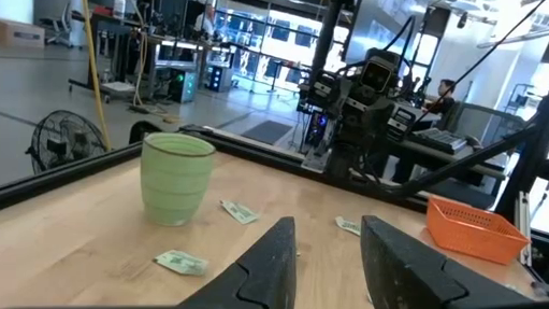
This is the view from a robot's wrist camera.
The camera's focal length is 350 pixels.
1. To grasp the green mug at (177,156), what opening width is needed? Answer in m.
0.079 m
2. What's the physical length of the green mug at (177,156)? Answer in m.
0.123 m
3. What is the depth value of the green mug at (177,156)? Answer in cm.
40.3 cm
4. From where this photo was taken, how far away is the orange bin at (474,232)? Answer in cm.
57.7 cm
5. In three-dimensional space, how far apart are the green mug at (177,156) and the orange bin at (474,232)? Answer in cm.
48.5 cm
